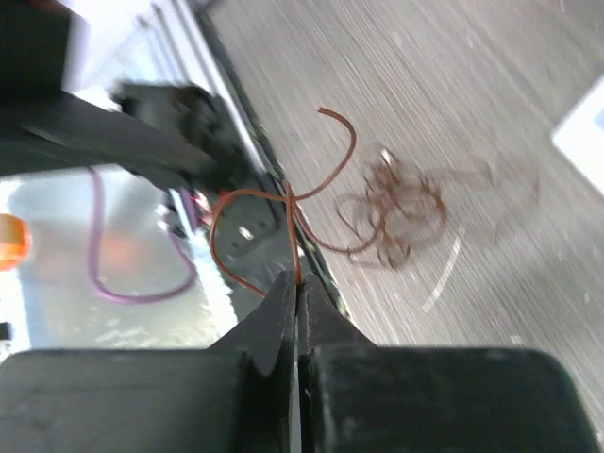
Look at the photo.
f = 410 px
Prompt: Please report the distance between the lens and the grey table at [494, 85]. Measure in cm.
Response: 35.0 cm

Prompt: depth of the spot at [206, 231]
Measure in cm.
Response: 47.1 cm

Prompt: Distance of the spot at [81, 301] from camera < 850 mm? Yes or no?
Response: Yes

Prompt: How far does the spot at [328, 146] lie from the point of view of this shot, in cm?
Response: 42.0 cm

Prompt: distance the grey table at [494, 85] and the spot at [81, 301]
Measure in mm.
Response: 563 mm

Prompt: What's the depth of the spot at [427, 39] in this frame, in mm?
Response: 387 mm

